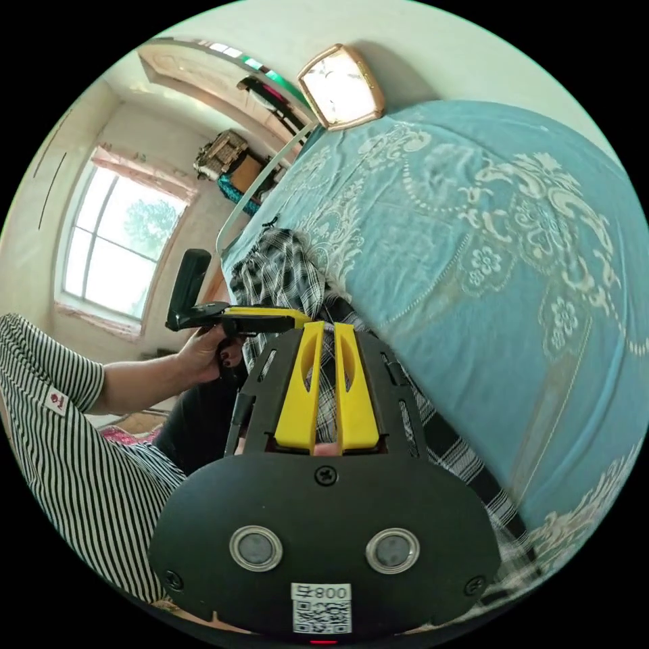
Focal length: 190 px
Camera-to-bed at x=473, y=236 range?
Looking through the camera, the bed at x=473, y=236 is about 16cm away.

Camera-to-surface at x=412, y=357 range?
Looking through the camera, the surface at x=412, y=357 is about 18cm away.

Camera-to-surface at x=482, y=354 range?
Looking through the camera, the surface at x=482, y=354 is about 14cm away.

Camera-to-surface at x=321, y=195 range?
Looking through the camera, the surface at x=321, y=195 is about 40cm away.

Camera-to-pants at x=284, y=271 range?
Looking through the camera, the pants at x=284, y=271 are about 36cm away.

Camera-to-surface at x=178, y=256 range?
Looking through the camera, the surface at x=178, y=256 is about 221cm away.

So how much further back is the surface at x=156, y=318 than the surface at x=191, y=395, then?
Relative to the surface at x=191, y=395, the surface at x=156, y=318 is further back by 211cm.

